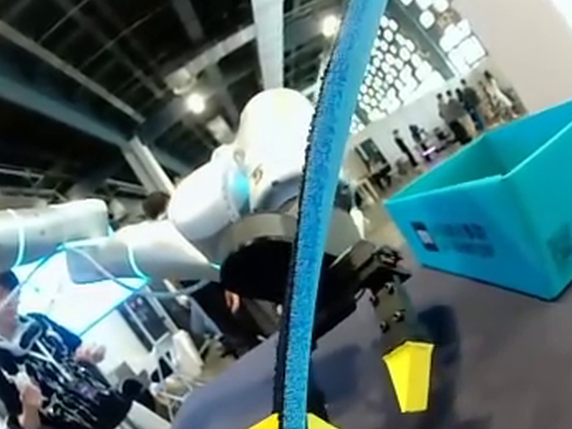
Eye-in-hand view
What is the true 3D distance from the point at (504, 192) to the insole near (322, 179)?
Around 28.8cm.
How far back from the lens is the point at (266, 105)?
The camera is 38.9cm from the point at (266, 105).
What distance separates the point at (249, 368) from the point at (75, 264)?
Looks like 43.7cm.
